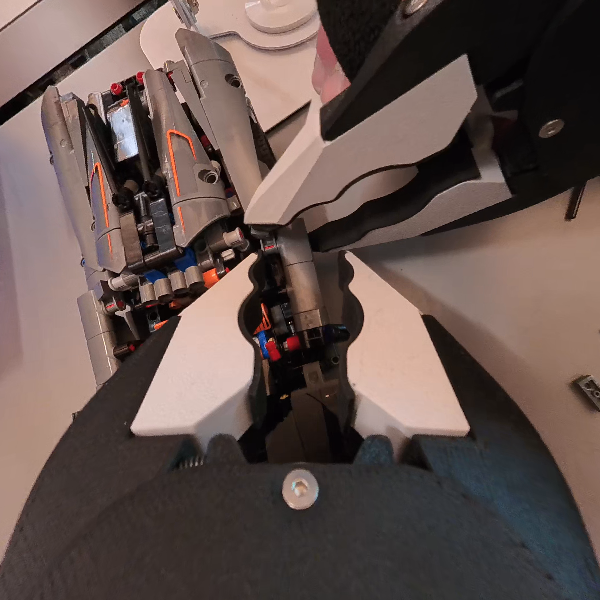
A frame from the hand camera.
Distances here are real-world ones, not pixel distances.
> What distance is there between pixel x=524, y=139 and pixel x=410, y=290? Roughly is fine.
~9 cm
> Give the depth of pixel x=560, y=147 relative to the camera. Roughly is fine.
~9 cm
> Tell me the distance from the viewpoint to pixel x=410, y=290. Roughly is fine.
~17 cm
